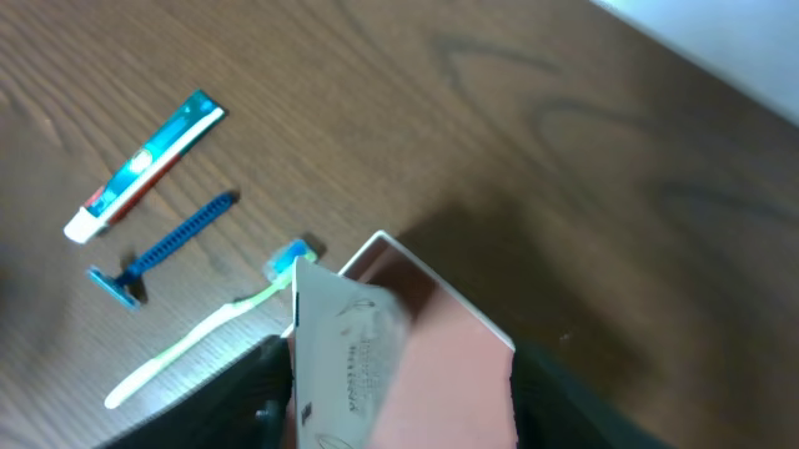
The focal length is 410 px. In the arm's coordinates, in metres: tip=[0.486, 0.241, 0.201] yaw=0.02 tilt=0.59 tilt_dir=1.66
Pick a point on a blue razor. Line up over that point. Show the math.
Blue razor: at (115, 284)
Going straight down, the gripper lands at: (409, 315)
Error right in the image ≈ -0.216 m
Error up in the image ≈ 0.020 m
Image right, in the arm's axes = (cos(yaw), sin(yaw)) = (cos(0.02), sin(0.02)) = (1.000, 0.020)
Image up, in the arm's axes = (-sin(yaw), cos(yaw)) = (-0.020, 1.000)
Move = error right · image right + error up · image up = -0.216 · (1.000, 0.020) + 0.020 · (-0.020, 1.000) = (-0.216, 0.016) m
Goal = tip + move = (0.486, 0.241) + (-0.216, 0.016) = (0.270, 0.257) m
Length of the move = √((-0.216)² + 0.016²) = 0.217 m
Already lined up (within 0.02 m)? 0.217 ≥ 0.02, so no
